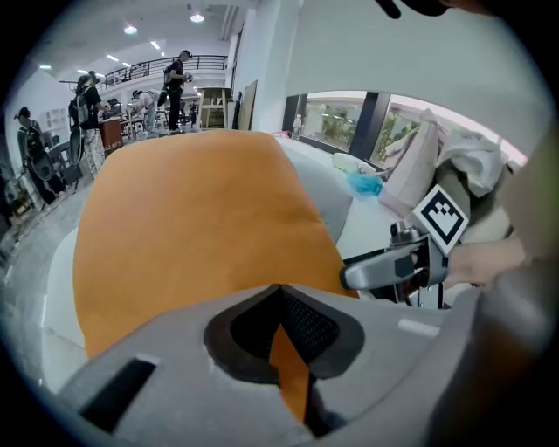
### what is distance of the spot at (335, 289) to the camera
Approx. 14.8 centimeters

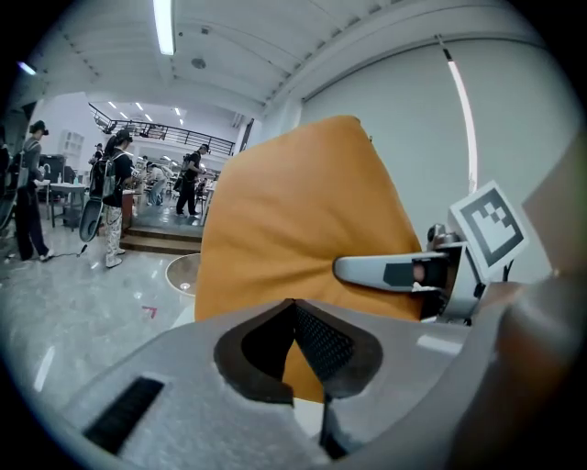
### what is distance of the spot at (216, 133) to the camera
Approx. 539.1 centimeters

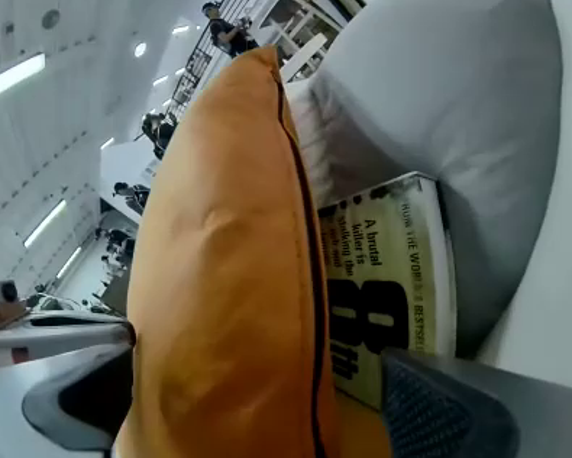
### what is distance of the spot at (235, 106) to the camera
Approx. 16.3 centimeters

